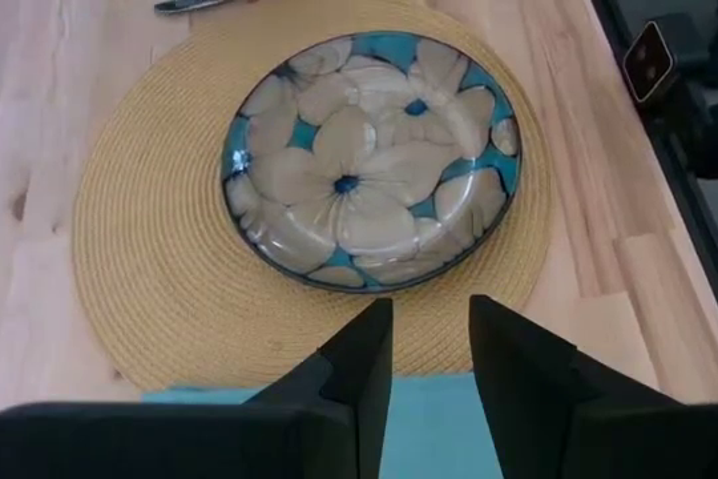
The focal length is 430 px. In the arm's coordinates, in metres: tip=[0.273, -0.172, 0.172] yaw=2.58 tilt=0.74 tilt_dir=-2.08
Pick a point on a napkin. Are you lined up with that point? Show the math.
Napkin: pixel (422, 419)
Where the gripper would land if lowered straight down: (423, 379)
Error right in the image: about -0.001 m
Error up in the image: about -0.022 m
Image right, in the arm's axes = (cos(yaw), sin(yaw)) = (cos(2.58), sin(2.58)) = (-0.846, 0.533)
Image up, in the arm's axes = (-sin(yaw), cos(yaw)) = (-0.533, -0.846)
Move = error right * image right + error up * image up = -0.001 * (-0.846, 0.533) + (-0.022) * (-0.533, -0.846) = (0.013, 0.018) m
Goal = tip + move = (0.273, -0.172) + (0.013, 0.018) = (0.286, -0.154) m
Length of the move = sqrt(0.013^2 + 0.018^2) = 0.022 m
Lined up (within 0.02 m)? 0.022 >= 0.02, so no
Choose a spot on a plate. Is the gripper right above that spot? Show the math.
Plate: pixel (368, 153)
Where the gripper would land if lowered straight down: (423, 379)
Error right in the image: about -0.036 m
Error up in the image: about 0.163 m
Image right, in the arm's axes = (cos(yaw), sin(yaw)) = (cos(2.58), sin(2.58)) = (-0.846, 0.533)
Image up, in the arm's axes = (-sin(yaw), cos(yaw)) = (-0.533, -0.846)
Move = error right * image right + error up * image up = -0.036 * (-0.846, 0.533) + 0.163 * (-0.533, -0.846) = (-0.056, -0.157) m
Goal = tip + move = (0.273, -0.172) + (-0.056, -0.157) = (0.217, -0.329) m
Length of the move = sqrt((-0.056)^2 + (-0.157)^2) = 0.167 m
Lined up (within 0.02 m)? 0.167 >= 0.02, so no
